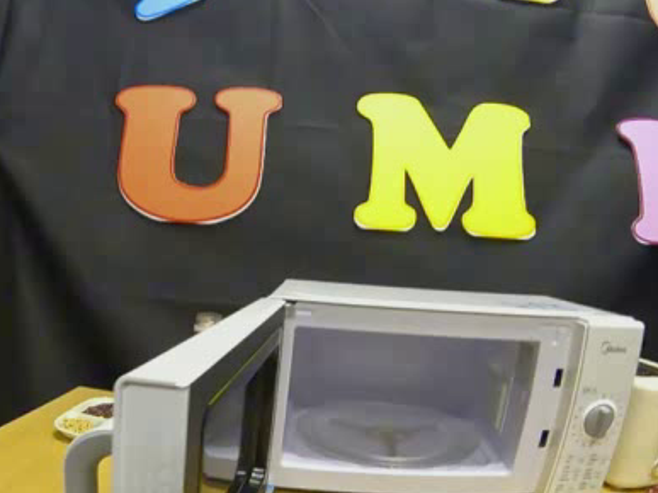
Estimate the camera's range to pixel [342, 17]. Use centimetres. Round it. 98 centimetres
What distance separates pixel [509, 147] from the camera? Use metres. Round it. 0.97 metres
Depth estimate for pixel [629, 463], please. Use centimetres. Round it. 53 centimetres
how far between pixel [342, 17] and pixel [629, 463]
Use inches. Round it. 38 inches
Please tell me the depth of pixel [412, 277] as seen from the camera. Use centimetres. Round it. 95 centimetres
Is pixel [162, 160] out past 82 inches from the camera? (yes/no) no
